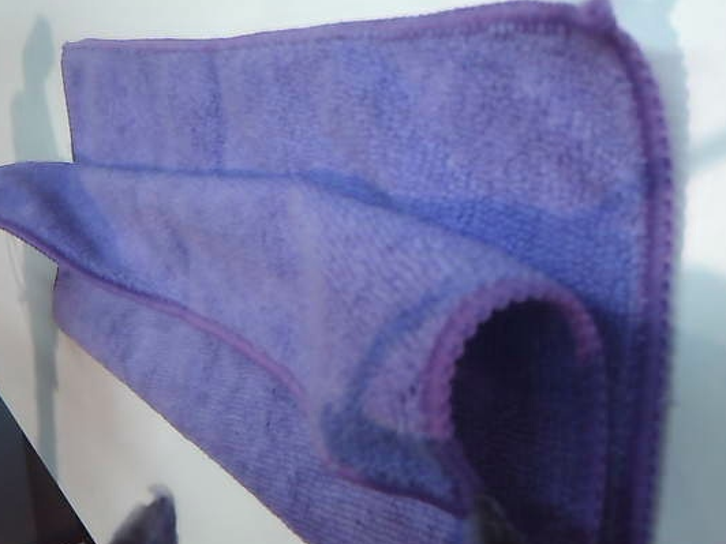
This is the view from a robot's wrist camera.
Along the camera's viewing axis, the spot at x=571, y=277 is 0.111 metres out.
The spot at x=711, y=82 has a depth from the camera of 0.092 metres.
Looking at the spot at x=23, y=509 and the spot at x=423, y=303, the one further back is the spot at x=23, y=509.
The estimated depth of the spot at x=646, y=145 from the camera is 0.100 metres.
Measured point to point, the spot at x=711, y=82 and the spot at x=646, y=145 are 0.013 metres apart.
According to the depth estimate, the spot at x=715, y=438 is 0.101 metres from the camera.
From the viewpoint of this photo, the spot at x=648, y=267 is 0.104 metres away.
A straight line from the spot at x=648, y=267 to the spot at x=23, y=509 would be 3.831 metres long.
